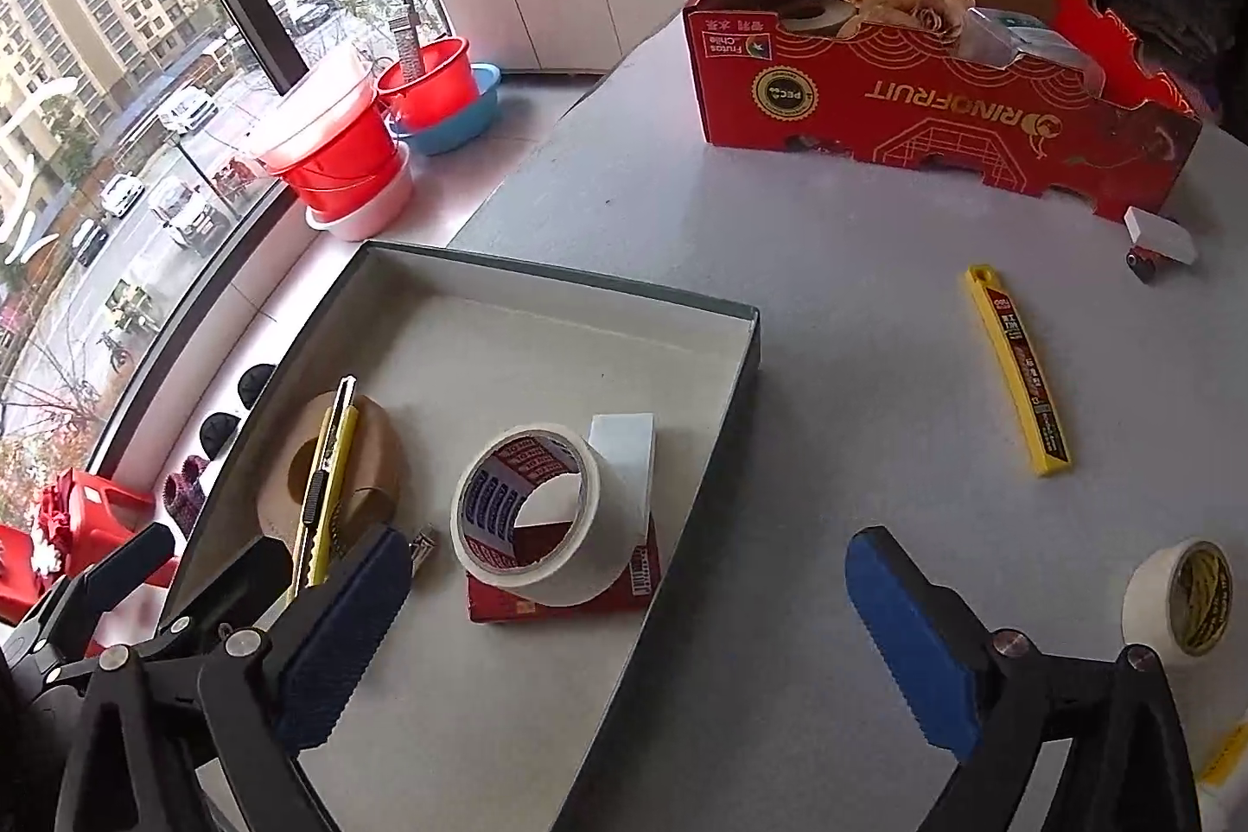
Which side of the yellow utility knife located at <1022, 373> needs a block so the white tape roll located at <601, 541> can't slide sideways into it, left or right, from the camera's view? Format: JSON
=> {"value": "left"}
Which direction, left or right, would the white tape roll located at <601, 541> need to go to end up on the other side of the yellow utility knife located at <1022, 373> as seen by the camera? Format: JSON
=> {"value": "right"}
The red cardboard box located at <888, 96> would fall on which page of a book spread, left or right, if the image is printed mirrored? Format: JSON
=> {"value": "left"}
